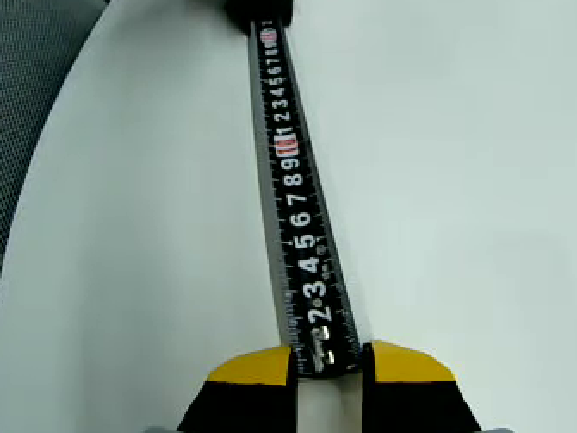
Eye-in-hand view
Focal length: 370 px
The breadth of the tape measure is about 1.0 in.
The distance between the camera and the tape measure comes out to 5.2 in.
